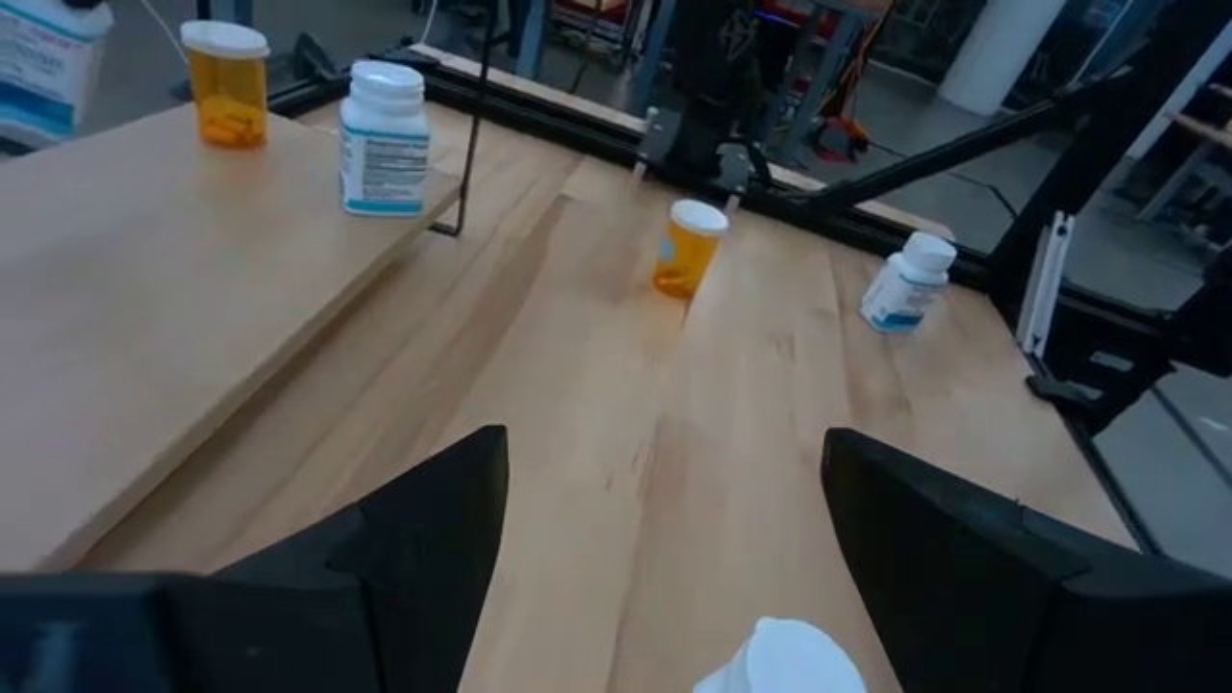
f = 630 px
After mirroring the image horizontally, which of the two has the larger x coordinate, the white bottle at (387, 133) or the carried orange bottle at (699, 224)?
the white bottle
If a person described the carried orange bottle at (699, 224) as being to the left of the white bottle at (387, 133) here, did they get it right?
no
